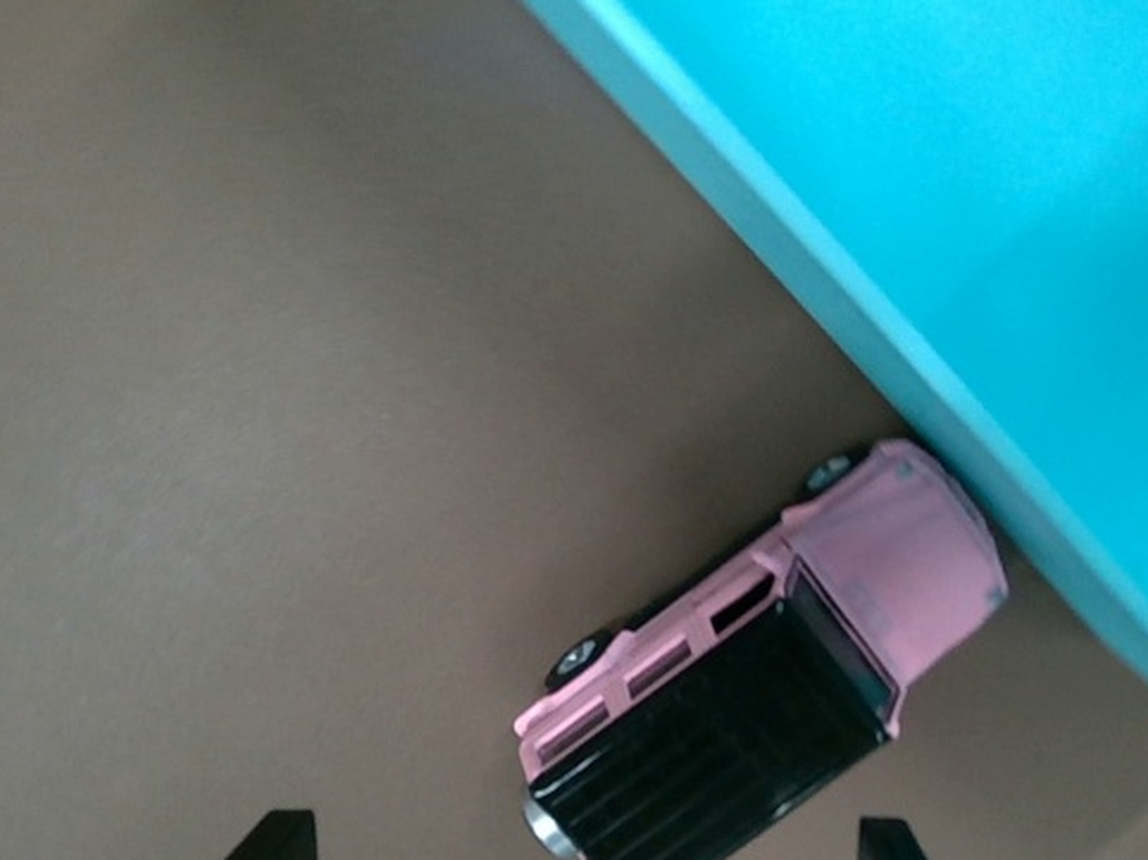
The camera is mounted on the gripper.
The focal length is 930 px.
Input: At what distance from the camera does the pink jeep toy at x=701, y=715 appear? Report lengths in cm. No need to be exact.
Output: 19 centimeters
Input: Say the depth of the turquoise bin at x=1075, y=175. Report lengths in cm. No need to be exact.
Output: 22 centimeters
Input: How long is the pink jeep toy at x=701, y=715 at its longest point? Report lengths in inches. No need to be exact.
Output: 5 inches
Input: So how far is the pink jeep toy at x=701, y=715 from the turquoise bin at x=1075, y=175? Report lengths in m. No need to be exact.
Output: 0.16 meters
